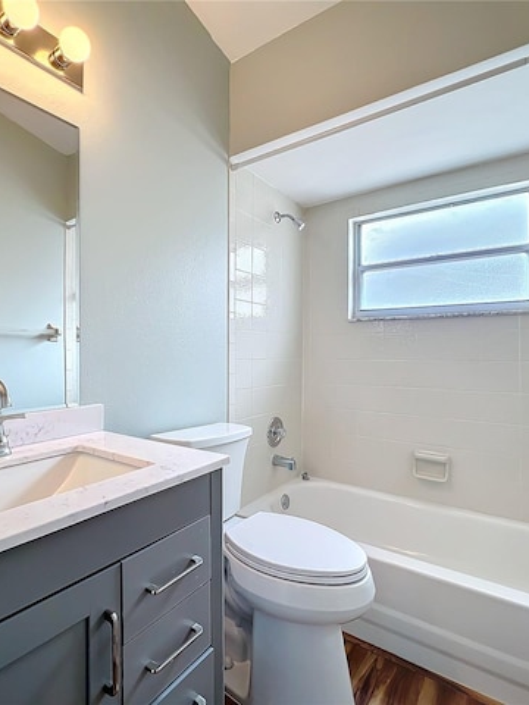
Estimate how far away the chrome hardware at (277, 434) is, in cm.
222.9
